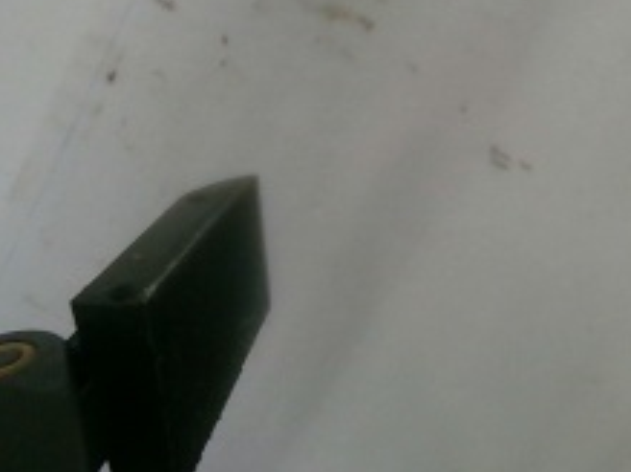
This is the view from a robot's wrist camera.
Could you estimate how far point x=528, y=441 is from the camera?
Answer:
About 22.9 centimetres from the camera.
Could you estimate how far point x=471, y=159 is from the camera?
Answer:
About 21.1 centimetres from the camera.
Could you estimate how far point x=528, y=10 is from the camera?
Answer:
About 19.7 centimetres from the camera.
Could you estimate how far point x=335, y=205 is from the camera?
Answer:
About 22.3 centimetres from the camera.
